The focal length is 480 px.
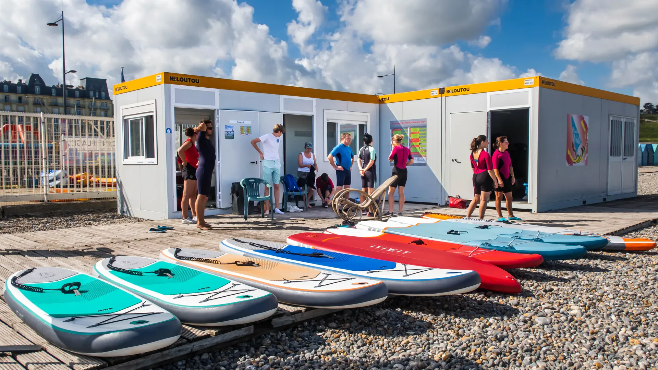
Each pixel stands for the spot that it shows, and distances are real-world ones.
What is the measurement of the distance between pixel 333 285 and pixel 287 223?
472 centimetres

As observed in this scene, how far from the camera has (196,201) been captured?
25.5 feet

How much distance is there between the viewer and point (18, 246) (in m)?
6.10

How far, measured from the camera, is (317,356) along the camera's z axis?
9.70 feet

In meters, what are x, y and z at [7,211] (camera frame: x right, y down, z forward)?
(-6.72, 0.56, 10.04)

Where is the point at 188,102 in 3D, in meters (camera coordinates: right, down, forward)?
(-2.61, -1.52, 8.91)

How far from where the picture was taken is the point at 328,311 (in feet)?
11.8

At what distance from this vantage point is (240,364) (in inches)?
111

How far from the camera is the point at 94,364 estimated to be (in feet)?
8.11

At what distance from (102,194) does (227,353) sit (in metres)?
9.54

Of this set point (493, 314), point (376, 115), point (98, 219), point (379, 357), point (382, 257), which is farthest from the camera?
point (376, 115)

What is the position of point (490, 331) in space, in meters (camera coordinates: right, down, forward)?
(1.14, 1.04, 3.39)

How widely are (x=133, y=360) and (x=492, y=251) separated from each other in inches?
146

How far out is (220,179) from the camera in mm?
9320

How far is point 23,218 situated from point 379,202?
7.48 metres

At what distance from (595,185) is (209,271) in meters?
10.8

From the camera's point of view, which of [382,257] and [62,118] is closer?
[382,257]

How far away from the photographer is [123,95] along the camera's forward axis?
32.4ft

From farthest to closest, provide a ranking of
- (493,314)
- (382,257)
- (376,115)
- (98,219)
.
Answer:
1. (376,115)
2. (98,219)
3. (382,257)
4. (493,314)

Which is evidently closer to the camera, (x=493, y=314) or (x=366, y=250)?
(x=493, y=314)

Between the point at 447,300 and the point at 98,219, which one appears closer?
the point at 447,300

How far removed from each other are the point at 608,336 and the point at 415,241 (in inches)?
94.3

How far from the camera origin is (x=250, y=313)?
118 inches
